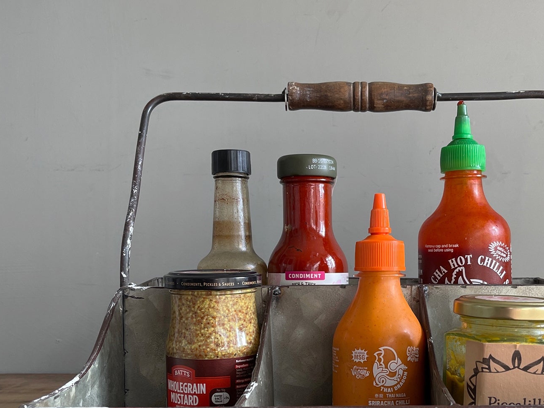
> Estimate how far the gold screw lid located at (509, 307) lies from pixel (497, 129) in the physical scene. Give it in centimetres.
My estimate is 33.7 centimetres.
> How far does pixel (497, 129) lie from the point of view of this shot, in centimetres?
It's 78.8 centimetres away.
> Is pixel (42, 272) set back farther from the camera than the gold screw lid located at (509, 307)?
yes
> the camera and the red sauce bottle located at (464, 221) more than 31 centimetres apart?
yes
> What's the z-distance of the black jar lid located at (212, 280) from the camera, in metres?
It's about 0.518 metres away.
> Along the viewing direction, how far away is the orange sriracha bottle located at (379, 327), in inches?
Its depth is about 20.9 inches.
